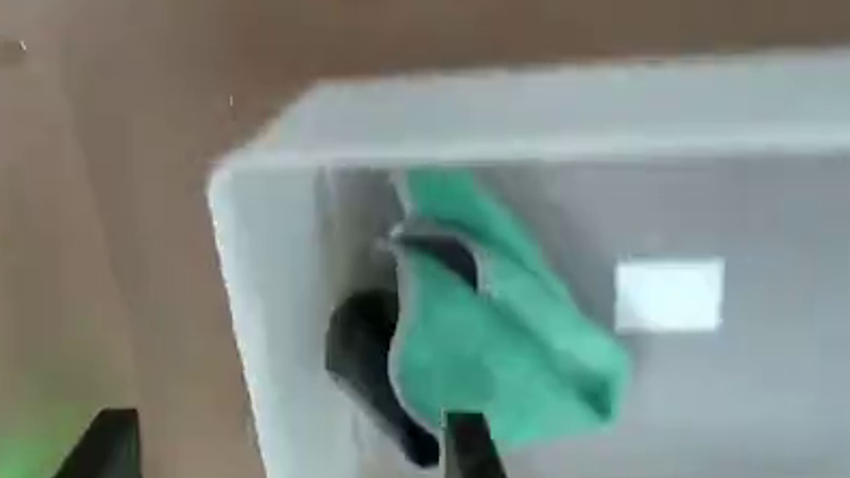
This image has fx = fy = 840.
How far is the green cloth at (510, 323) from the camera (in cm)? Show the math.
Physical size ≈ 10.3 cm
Endpoints: (510, 209), (510, 446)
Size in the image = 446 − 209 = 237 px
Distance = focal length × physical size / size in the image = 840 × 10.3 / 237 = 36.5 cm
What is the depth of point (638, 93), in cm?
29.0
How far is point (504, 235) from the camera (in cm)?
36.0
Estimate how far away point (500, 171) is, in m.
0.363
